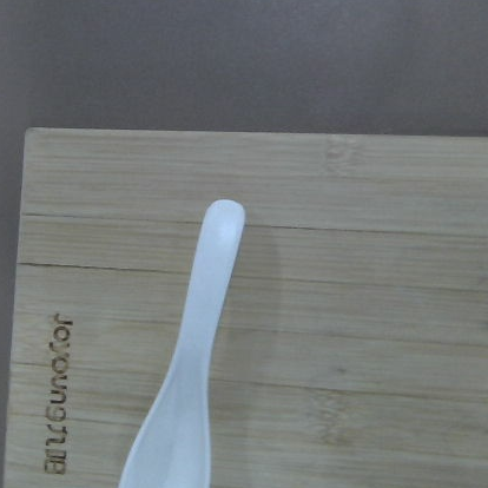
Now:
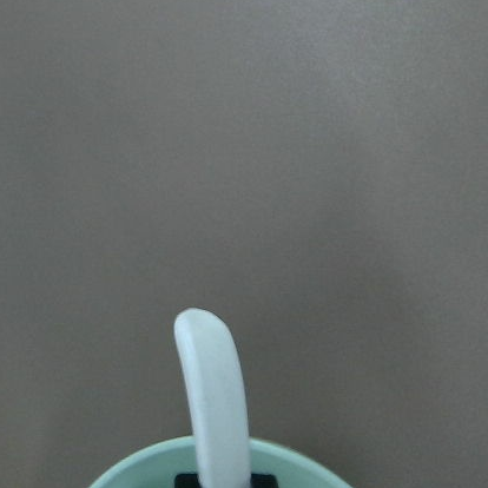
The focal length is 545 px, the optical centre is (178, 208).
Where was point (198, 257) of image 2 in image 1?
out of view
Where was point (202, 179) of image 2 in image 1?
out of view
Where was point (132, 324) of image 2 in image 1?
out of view
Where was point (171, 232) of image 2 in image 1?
out of view
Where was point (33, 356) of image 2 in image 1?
out of view
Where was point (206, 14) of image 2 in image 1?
out of view
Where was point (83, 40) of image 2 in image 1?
out of view
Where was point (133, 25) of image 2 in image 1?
out of view
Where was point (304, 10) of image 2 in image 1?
out of view
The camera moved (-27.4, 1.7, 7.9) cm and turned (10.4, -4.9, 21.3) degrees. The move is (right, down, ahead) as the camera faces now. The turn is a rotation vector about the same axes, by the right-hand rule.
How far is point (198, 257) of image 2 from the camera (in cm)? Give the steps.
In image 1: out of view, so can't triangulate
Depth by eye ~ 25.4 cm
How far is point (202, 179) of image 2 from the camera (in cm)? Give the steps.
In image 1: out of view, so can't triangulate
Depth by eye ~ 26.0 cm
